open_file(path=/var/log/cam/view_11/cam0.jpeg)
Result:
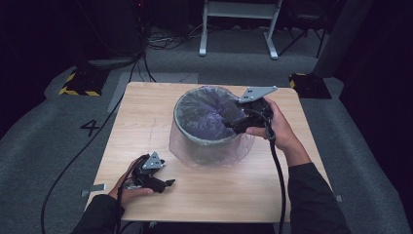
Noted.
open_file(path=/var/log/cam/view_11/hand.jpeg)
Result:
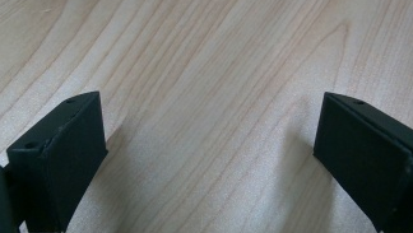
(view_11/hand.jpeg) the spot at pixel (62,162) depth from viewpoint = 0.064 meters.
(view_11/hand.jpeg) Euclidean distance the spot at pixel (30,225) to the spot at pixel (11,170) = 0.016 meters.
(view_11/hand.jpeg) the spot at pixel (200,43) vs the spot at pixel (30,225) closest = The spot at pixel (30,225).
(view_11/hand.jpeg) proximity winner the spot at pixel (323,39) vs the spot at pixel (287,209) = The spot at pixel (287,209).
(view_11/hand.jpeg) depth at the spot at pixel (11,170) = 0.059 meters.
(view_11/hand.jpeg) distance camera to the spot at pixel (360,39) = 0.127 meters.
